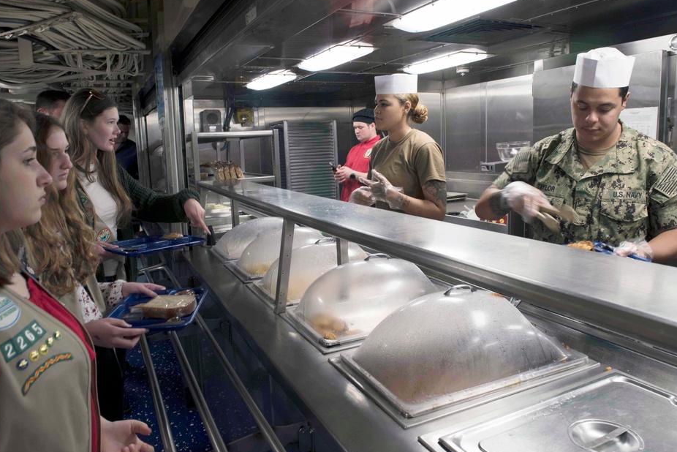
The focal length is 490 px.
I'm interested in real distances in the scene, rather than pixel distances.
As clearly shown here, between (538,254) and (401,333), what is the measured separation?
429 mm

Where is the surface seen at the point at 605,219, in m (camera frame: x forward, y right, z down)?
(1.96, 1.05, -0.02)

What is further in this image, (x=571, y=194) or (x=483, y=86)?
(x=483, y=86)

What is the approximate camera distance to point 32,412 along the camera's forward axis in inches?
33.9

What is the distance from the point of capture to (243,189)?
8.52ft

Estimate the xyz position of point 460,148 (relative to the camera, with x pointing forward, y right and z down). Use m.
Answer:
(6.11, 1.50, -0.96)

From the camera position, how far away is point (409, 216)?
1442mm

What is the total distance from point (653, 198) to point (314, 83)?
4.38 metres

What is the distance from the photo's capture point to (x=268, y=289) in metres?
1.99

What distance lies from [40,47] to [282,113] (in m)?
3.08

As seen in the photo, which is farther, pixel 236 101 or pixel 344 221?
pixel 236 101

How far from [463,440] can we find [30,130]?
1.07 m

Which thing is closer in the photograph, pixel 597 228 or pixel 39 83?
pixel 597 228

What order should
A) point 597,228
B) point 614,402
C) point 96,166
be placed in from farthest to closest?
point 96,166 → point 597,228 → point 614,402

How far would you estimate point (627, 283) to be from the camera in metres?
0.70

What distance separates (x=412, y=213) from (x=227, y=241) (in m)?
1.03

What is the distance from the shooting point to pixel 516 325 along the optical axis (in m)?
1.23

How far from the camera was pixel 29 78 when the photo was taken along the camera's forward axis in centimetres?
509

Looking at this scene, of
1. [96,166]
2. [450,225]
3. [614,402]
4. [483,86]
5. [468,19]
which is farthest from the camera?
[483,86]

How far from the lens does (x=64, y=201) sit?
6.05 feet

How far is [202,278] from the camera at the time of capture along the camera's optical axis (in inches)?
94.7

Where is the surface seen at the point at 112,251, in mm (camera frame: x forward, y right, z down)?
(2278, -1049, 121)

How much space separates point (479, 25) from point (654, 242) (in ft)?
7.30
